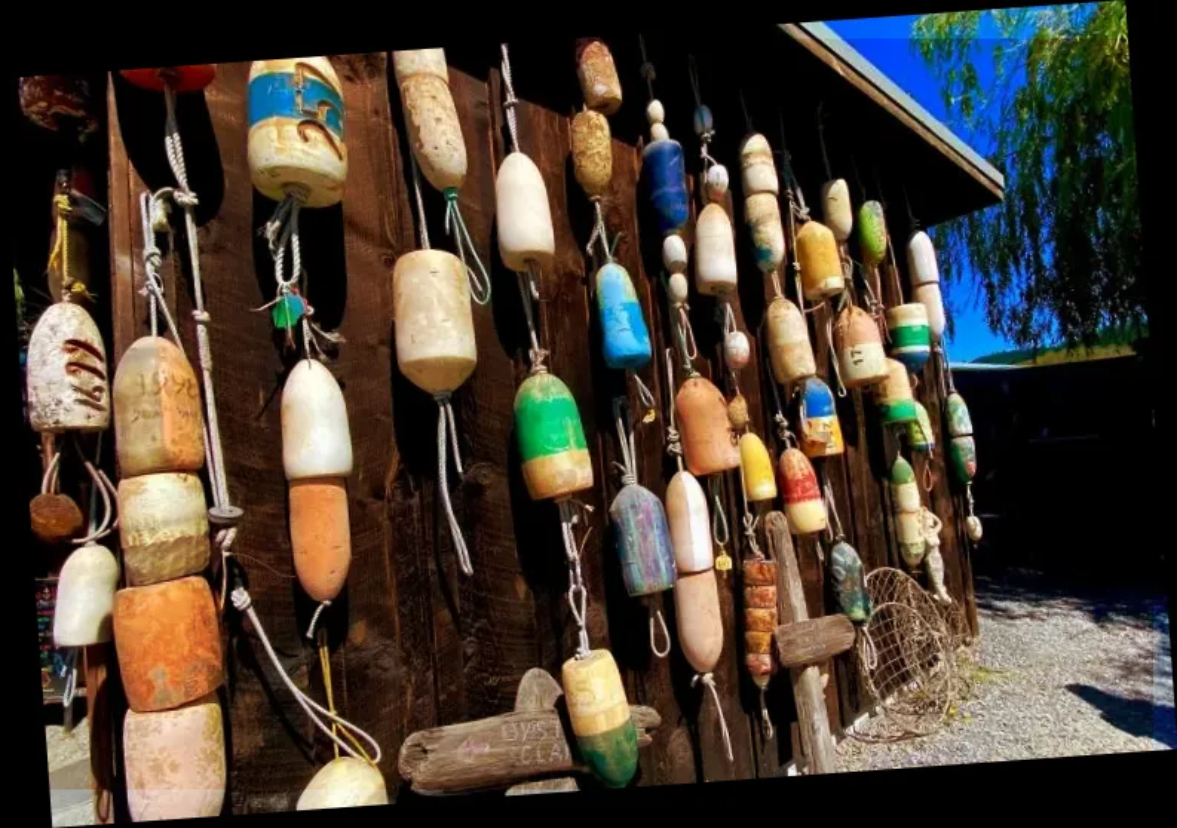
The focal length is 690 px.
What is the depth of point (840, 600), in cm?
233.6
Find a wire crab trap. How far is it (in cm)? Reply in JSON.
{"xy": [906, 661], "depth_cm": 269.8}
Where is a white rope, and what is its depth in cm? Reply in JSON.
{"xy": [444, 478], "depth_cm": 141.1}
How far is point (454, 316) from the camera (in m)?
1.341
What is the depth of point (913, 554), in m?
2.834
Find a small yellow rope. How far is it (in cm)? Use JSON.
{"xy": [333, 699], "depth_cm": 133.2}
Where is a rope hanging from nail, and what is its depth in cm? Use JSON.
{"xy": [302, 696], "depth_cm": 128.1}
